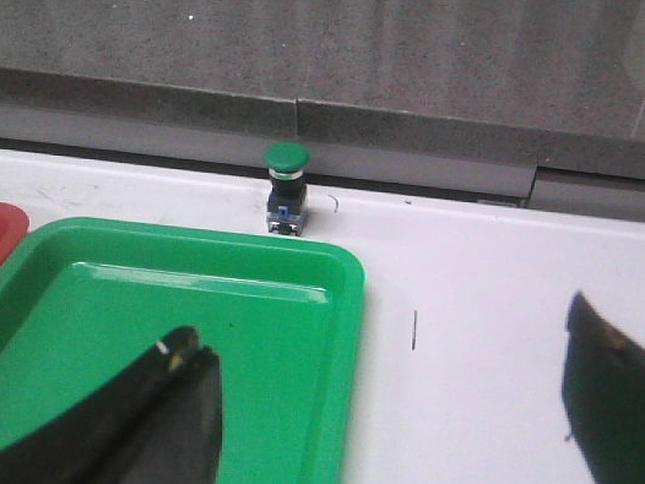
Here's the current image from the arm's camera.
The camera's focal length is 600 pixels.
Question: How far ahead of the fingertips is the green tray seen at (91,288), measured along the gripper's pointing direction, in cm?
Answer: 31.2

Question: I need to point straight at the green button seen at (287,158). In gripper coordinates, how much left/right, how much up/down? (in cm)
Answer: 7.8 to the left; 7.2 down

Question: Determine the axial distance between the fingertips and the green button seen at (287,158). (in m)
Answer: 0.381

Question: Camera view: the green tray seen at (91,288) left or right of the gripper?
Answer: left

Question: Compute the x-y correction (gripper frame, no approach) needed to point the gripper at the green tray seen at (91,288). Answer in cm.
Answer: 22.2 to the left; 15.5 down

